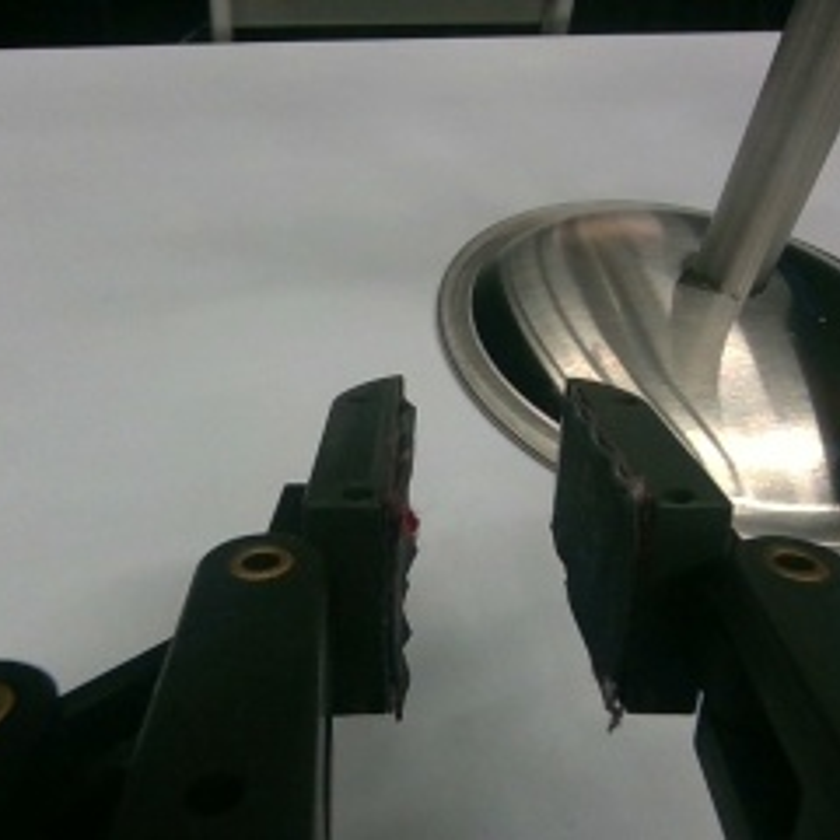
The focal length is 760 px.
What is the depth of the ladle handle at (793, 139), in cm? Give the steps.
Real size ~ 1.8 cm
Endpoints: (751, 120), (823, 154)
Size in pixels = sqrt((823 - 751)**2 + (154 - 120)**2) = 80 px
Depth = focal length * real size / size in pixels = 760 * 1.8 / 80 = 17.1 cm
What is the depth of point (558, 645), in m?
0.14
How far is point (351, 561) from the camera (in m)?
0.07
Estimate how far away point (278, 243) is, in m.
0.23
